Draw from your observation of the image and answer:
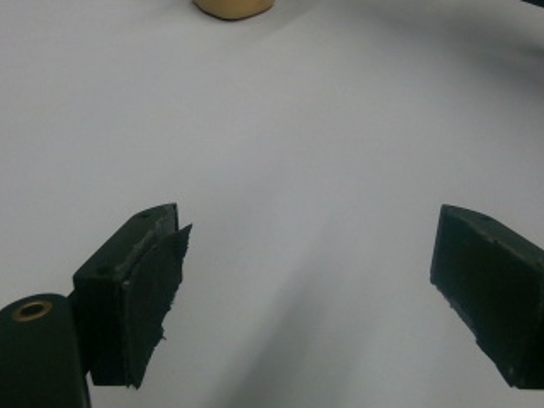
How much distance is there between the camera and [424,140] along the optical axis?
0.260 m

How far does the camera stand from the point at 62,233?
7.21 inches

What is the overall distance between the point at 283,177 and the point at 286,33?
0.558ft

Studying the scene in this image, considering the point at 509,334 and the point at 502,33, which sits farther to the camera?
the point at 502,33

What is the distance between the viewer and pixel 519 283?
0.072m

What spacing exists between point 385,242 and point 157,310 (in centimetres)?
14.9

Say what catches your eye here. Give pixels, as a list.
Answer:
- cup (233, 7)

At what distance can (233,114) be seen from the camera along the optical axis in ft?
0.827

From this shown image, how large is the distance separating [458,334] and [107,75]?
0.889 ft

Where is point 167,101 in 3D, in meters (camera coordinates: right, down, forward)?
(-0.071, -0.070, 0.252)

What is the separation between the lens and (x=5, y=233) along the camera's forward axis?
179 mm

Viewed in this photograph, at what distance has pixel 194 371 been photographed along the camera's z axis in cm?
15.2

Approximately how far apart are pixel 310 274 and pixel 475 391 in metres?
0.089

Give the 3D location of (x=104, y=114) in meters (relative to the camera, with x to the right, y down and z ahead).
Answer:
(-0.107, -0.057, 0.237)

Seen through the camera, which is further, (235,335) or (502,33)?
(502,33)

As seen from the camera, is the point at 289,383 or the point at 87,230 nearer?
the point at 289,383

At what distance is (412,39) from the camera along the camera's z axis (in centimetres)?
34.6

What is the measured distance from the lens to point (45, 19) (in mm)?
295
